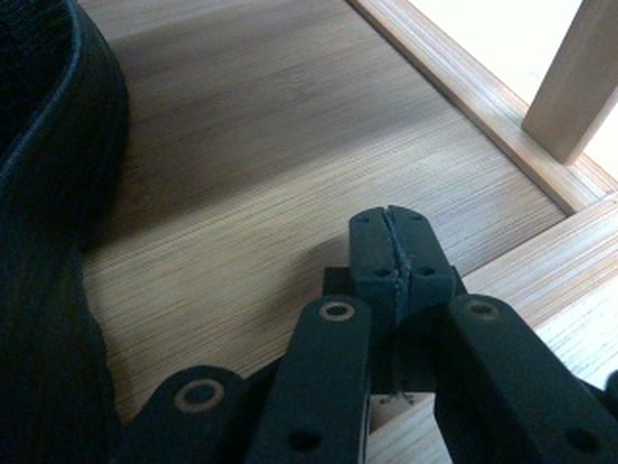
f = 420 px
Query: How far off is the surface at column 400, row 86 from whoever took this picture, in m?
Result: around 0.151 meters
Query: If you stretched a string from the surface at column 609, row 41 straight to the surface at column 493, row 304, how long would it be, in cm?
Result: around 7.6 centimeters
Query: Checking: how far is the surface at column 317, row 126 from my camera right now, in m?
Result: around 0.143 meters
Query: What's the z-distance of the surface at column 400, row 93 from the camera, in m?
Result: around 0.149 meters
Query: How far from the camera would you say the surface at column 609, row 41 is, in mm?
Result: around 95 millimeters
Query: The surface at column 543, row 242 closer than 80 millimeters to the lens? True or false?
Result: false
